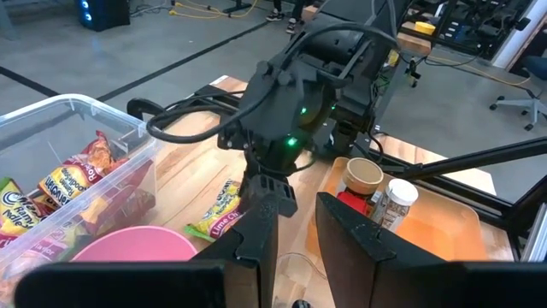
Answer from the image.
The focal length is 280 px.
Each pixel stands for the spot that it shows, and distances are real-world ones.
How distant is the point at 293,68 from the point at 312,227? Tell me briefly.

Just about 9.6 inches.

How far from the camera would you say the point at 159,249 is? Tell me briefly.

13.9 inches or so.

Say the depth of the point at 252,95. Tell me briefly.

10.4 inches or so.

Report the depth value at the point at 312,227. Tell me briefly.

Estimated at 16.1 inches.

